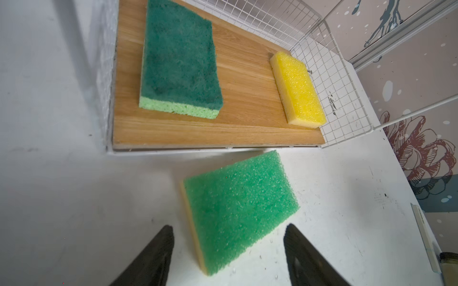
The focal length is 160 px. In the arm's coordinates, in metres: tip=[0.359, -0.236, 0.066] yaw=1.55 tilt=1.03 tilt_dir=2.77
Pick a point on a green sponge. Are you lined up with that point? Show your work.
Green sponge: pixel (240, 199)
Spot straight below the gripper: (202, 231)
Offset right in the picture ≈ 0.034 m
Offset up in the picture ≈ 0.025 m
Picture right, in the arm's axes = (cos(yaw), sin(yaw)) = (cos(1.55), sin(1.55)) = (0.021, 1.000)
Picture up, in the arm's axes = (-sin(yaw), cos(yaw)) = (-1.000, 0.021)
Move = offset right · picture right + offset up · picture up = 0.034 · (0.021, 1.000) + 0.025 · (-1.000, 0.021) = (-0.024, 0.035) m
Goal = tip + move = (0.359, -0.236) + (-0.024, 0.035) = (0.335, -0.201) m
Distance to move = √((-0.024)² + 0.035²) = 0.042 m
Lined up (within 0.02 m)? 0.042 ≥ 0.02, so no
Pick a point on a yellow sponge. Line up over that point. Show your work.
Yellow sponge: pixel (303, 107)
Spot straight below the gripper: (202, 231)
Offset right in the picture ≈ 0.137 m
Offset up in the picture ≈ 0.147 m
Picture right, in the arm's axes = (cos(yaw), sin(yaw)) = (cos(1.55), sin(1.55)) = (0.021, 1.000)
Picture up, in the arm's axes = (-sin(yaw), cos(yaw)) = (-1.000, 0.021)
Move = offset right · picture right + offset up · picture up = 0.137 · (0.021, 1.000) + 0.147 · (-1.000, 0.021) = (-0.144, 0.140) m
Goal = tip + move = (0.359, -0.236) + (-0.144, 0.140) = (0.215, -0.096) m
Distance to move = √((-0.144)² + 0.140²) = 0.201 m
Already lined up (within 0.02 m)? 0.201 ≥ 0.02, so no
